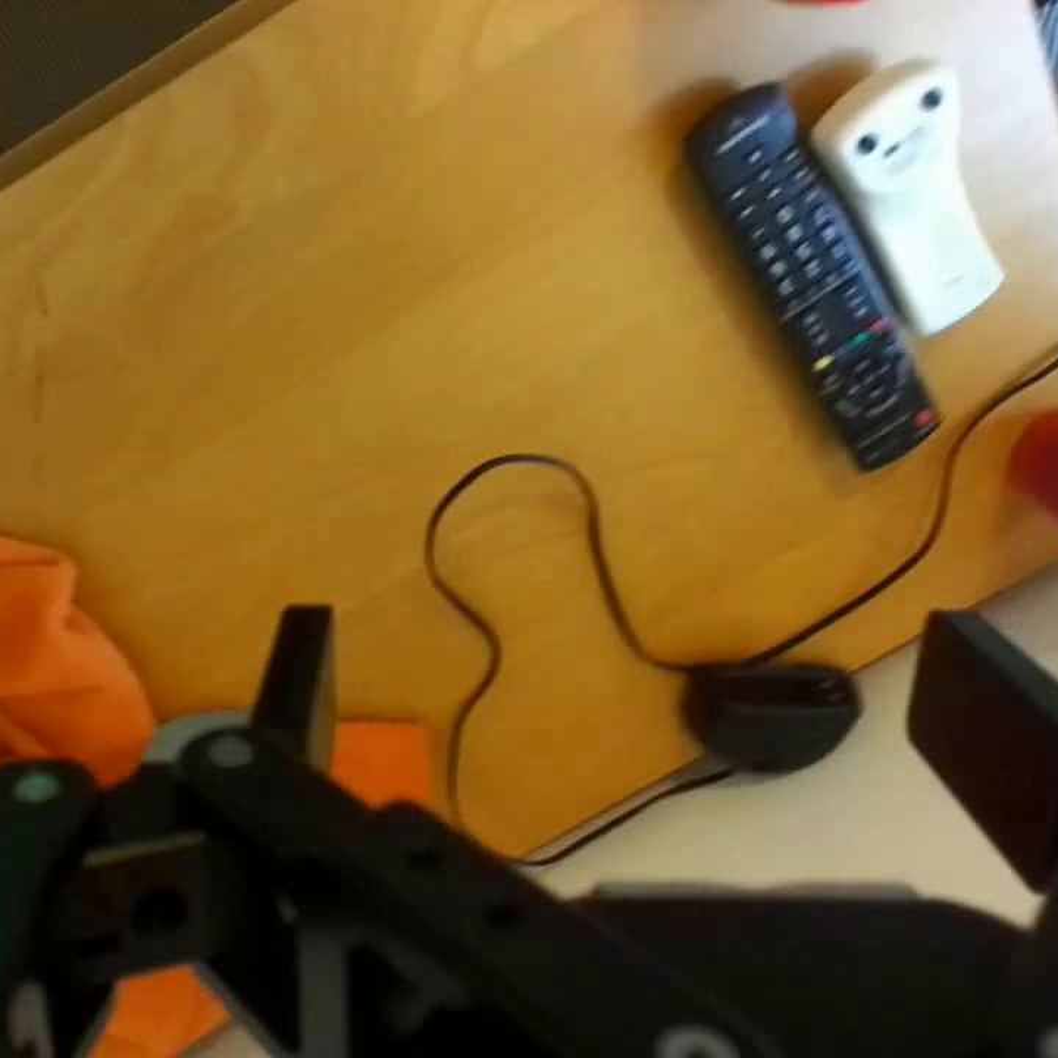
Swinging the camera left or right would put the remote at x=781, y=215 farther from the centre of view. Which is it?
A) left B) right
A)
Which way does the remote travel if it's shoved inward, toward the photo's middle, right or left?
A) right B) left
B)
